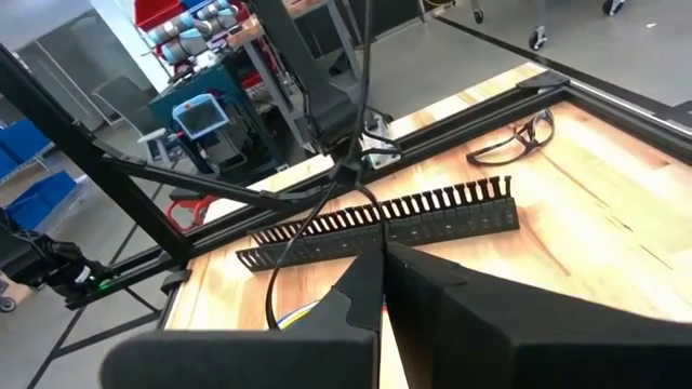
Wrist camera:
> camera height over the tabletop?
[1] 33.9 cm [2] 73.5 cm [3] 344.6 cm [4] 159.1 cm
1
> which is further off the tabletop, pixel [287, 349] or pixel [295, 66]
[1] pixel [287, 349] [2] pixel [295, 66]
1
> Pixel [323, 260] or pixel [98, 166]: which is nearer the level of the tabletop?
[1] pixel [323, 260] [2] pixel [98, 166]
1
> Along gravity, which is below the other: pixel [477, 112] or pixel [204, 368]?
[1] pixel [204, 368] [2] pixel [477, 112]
2
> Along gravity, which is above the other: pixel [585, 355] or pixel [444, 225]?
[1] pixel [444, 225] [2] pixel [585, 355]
2
